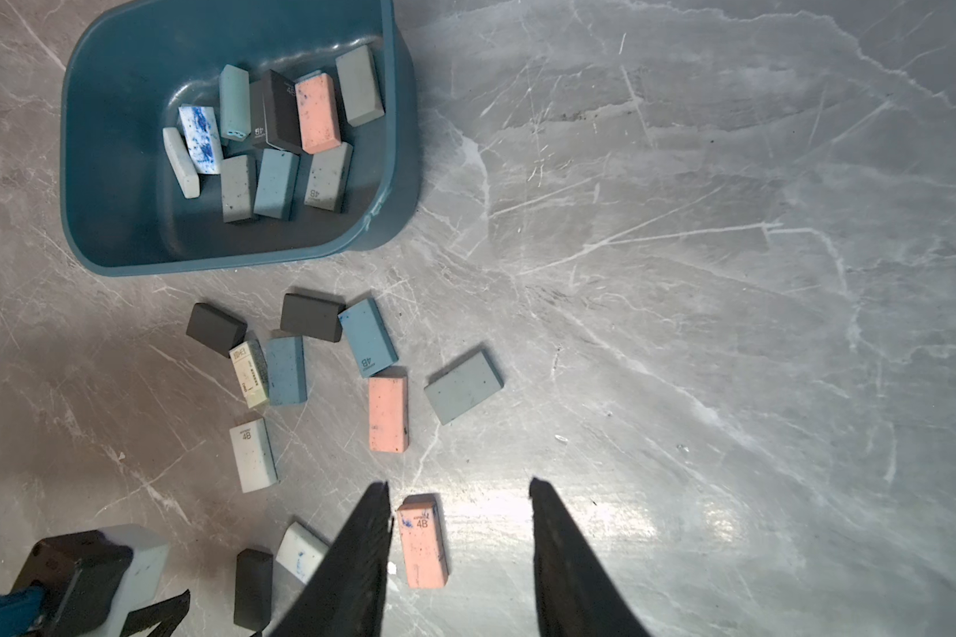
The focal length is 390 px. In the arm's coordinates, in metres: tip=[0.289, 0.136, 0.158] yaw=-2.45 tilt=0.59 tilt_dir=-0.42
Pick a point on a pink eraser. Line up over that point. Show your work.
Pink eraser: at (422, 541)
Spot straight below the gripper: (531, 387)
Offset right in the picture: about -0.066 m
Offset up in the picture: about -0.092 m
Picture right, in the arm's axes = (cos(yaw), sin(yaw)) = (cos(-2.45), sin(-2.45)) = (-0.770, -0.638)
Picture up, in the arm's axes = (-sin(yaw), cos(yaw)) = (0.638, -0.770)
Move = offset right * picture right + offset up * picture up = -0.066 * (-0.770, -0.638) + (-0.092) * (0.638, -0.770) = (-0.008, 0.113) m
New position = tip + move = (0.289, 0.136) + (-0.008, 0.113) = (0.281, 0.249) m
Distance to move = sqrt((-0.008)^2 + 0.113^2) = 0.113 m
Lined up before moving (within 0.02 m)? 0.113 >= 0.02, so no
